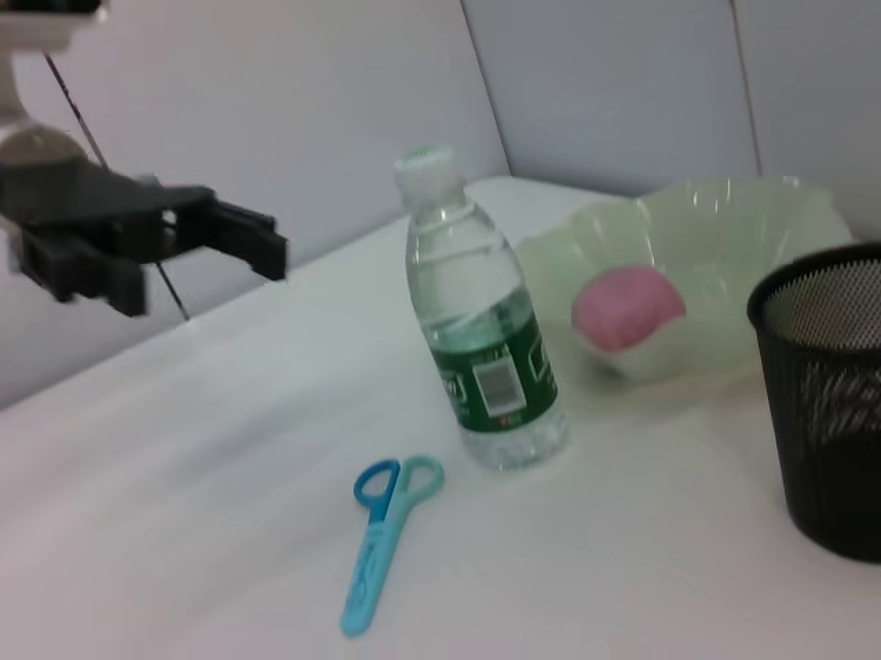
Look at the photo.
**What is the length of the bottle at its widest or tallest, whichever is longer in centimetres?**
17.6 cm.

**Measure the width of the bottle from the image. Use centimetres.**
5.7 cm.

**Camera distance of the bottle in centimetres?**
41.6 cm.

